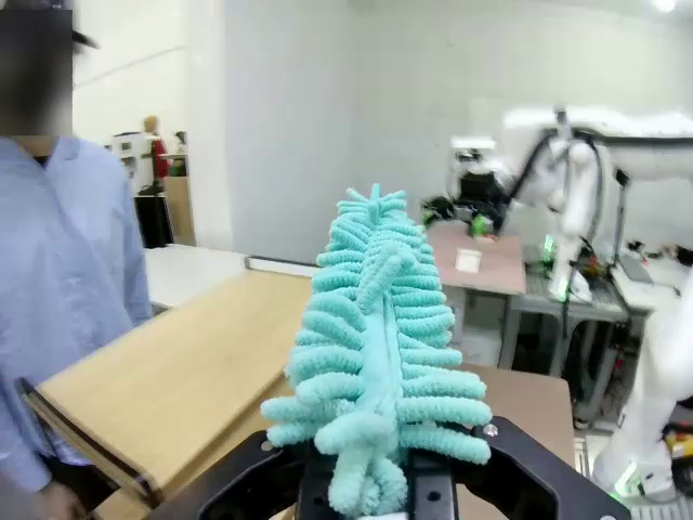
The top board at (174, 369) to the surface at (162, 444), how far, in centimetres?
10 cm
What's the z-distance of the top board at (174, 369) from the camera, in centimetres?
33 cm
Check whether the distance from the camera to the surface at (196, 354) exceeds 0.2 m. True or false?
true
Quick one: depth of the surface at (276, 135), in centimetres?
219 cm
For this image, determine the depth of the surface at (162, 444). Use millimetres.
240 mm
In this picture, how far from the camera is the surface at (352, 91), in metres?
3.18 m
